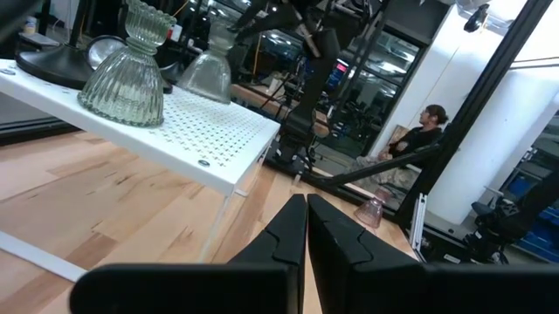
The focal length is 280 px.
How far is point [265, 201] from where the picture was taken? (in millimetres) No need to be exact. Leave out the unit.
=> 607
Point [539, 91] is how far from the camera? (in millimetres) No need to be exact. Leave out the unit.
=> 2729
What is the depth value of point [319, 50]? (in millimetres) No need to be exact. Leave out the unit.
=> 418
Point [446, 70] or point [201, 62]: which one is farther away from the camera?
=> point [446, 70]
